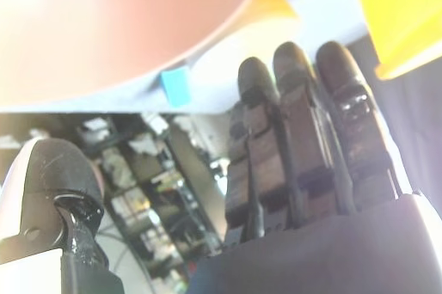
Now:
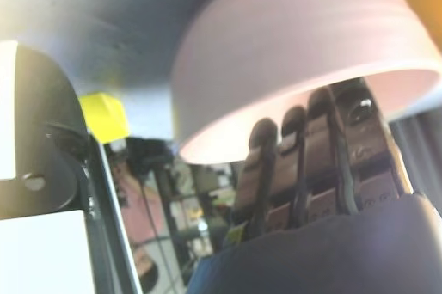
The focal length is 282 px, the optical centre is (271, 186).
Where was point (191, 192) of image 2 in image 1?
[131, 183]
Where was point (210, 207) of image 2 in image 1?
[156, 195]
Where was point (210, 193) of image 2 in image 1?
[152, 180]
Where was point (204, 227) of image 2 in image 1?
[155, 217]
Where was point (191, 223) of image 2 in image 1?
[140, 215]
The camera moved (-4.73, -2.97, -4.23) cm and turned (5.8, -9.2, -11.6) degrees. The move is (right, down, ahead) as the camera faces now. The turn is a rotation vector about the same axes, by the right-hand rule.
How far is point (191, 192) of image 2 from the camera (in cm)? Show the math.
In image 1: (131, 183)
Lens distortion: small
With the camera's turn undone = (131, 183) rotated by (-5.8, 9.2, 11.6) degrees = (184, 189)
Parallax in x = 184 − 191 = -7 px, too small to triangulate
Depth by eye ≈ 278.8 cm
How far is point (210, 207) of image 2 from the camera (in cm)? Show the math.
In image 1: (156, 195)
Lens distortion: small
With the camera's turn undone = (156, 195) rotated by (-5.8, 9.2, 11.6) degrees = (203, 205)
Parallax in x = 203 − 210 = -7 px, too small to triangulate
Depth by eye ≈ 272.7 cm
